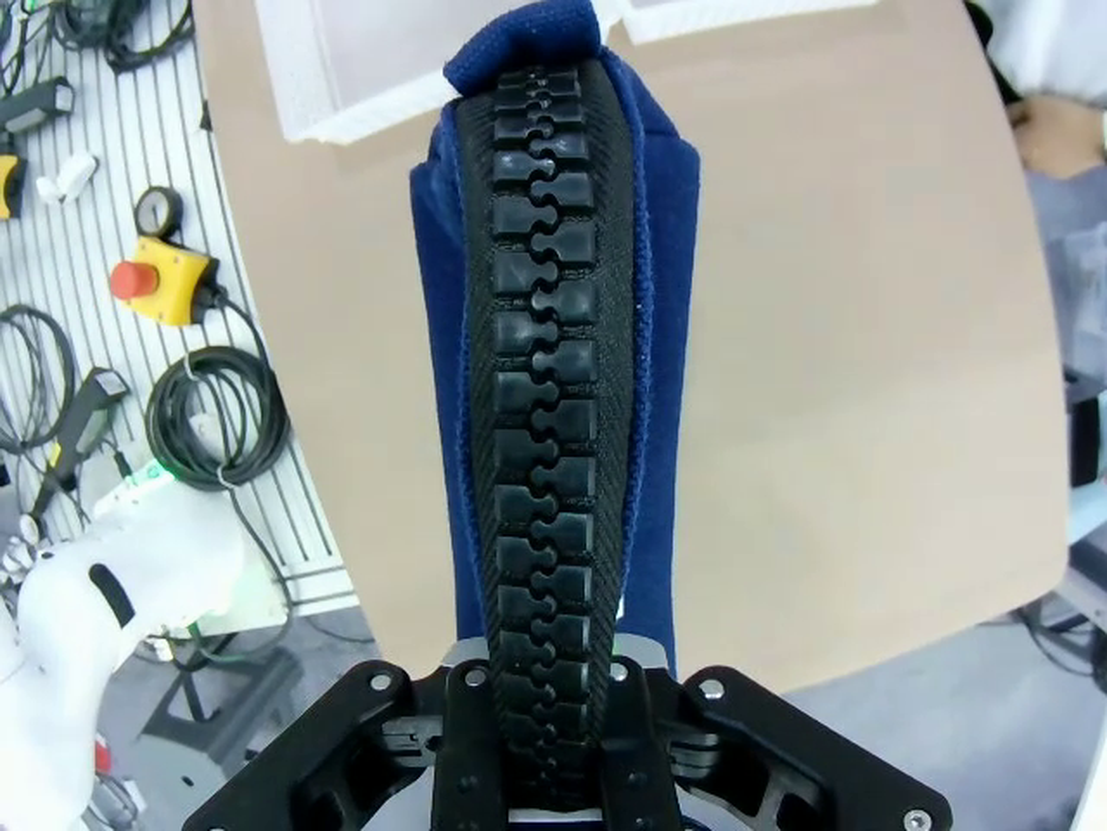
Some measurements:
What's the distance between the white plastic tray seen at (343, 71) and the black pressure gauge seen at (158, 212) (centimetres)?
30.2
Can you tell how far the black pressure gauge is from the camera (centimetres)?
53.8
